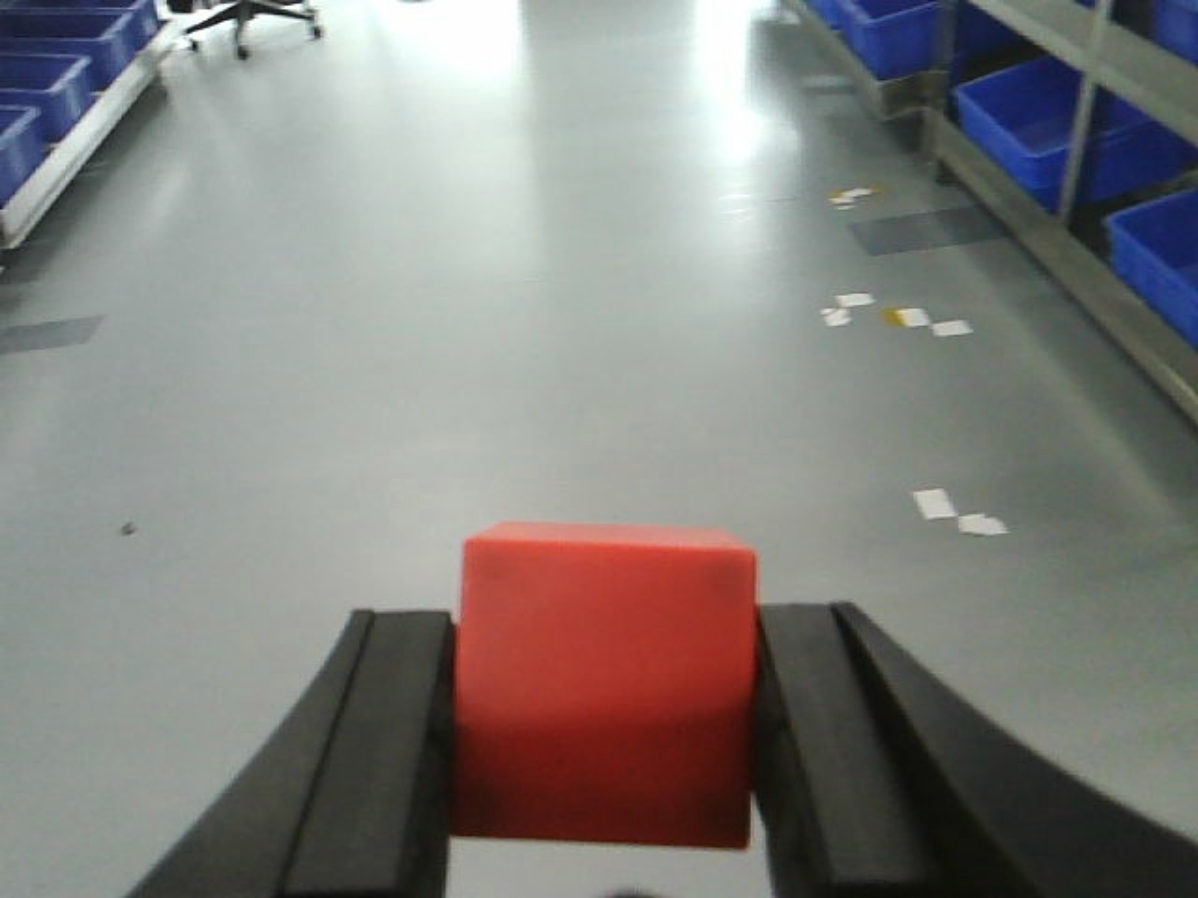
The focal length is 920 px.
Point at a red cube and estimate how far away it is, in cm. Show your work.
Location: (609, 635)
Opposite edges: (598, 840), (611, 526)
Span in pixels = sqrt((611 - 598)^2 + (840 - 526)^2) = 314 px
Actual span: about 3.8 cm
Distance from the camera = focal length * actual span / span in pixels = 920 * 3.8 / 314 = 11.1 cm
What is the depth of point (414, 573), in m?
1.505
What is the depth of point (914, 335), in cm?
194.4
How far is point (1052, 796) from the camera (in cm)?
7.9
